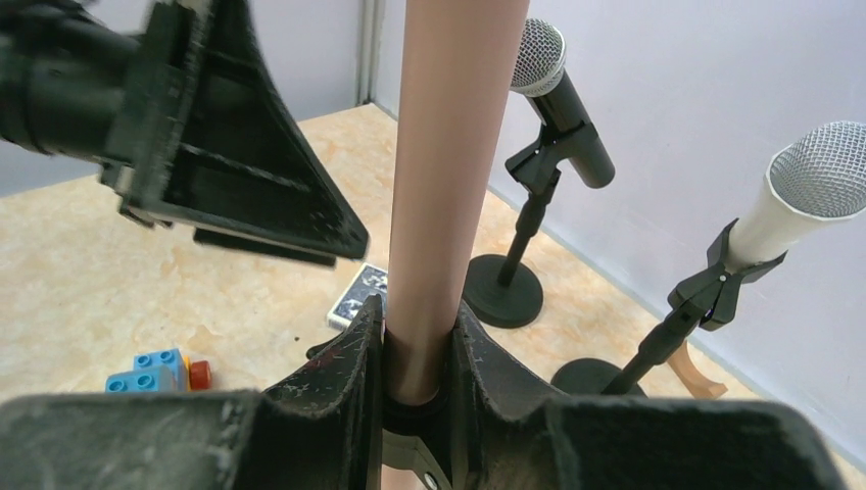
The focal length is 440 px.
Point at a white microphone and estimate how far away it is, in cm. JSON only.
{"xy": [813, 189], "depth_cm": 22.2}
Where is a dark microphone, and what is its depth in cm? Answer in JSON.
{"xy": [539, 81], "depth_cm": 31.3}
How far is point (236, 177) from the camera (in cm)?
16.3
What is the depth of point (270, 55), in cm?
71.0
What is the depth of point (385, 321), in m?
0.116
